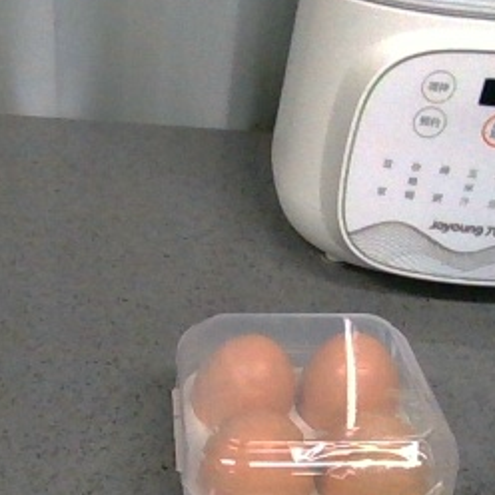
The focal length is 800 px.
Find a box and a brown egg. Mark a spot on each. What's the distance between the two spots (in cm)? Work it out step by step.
Box: pixel (310, 424), depth: about 31.1 cm
Brown egg: pixel (248, 374), depth: about 31.7 cm
Difference in the image plane: about 3.0 cm
Depth difference = 31.7 - 31.1 = 0.6 cm
Straight-line distance = sqrt(difference in the image plane^2 + depth difference^2) = sqrt(3.0^2 + 0.6^2) = 3.1 cm
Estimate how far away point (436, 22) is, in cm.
39.5
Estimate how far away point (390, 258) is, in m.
0.454
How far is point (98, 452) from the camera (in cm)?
34.9
